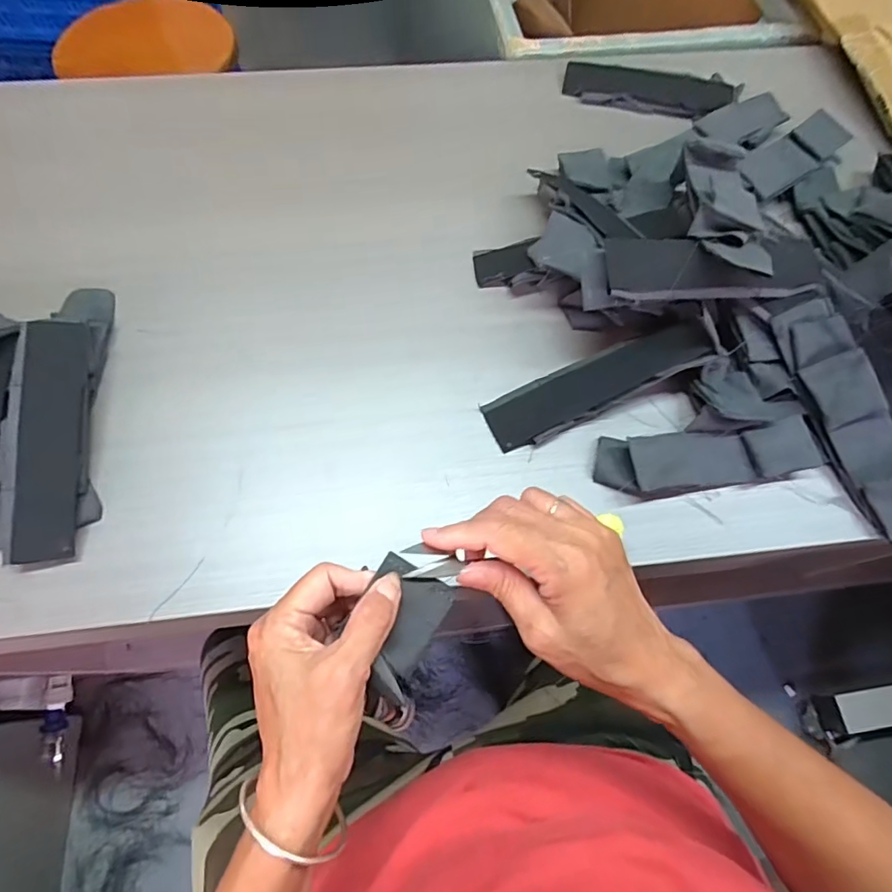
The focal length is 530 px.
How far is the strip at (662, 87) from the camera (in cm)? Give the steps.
Endpoints: (562, 82), (737, 99)
Actual size: about 19.6 cm
Size in the image = sqrt((737 - 562)^2 + (99 - 82)^2) = 176 px
Depth = focal length * actual size / size in the image = 530 * 19.6 / 176 = 59.0 cm
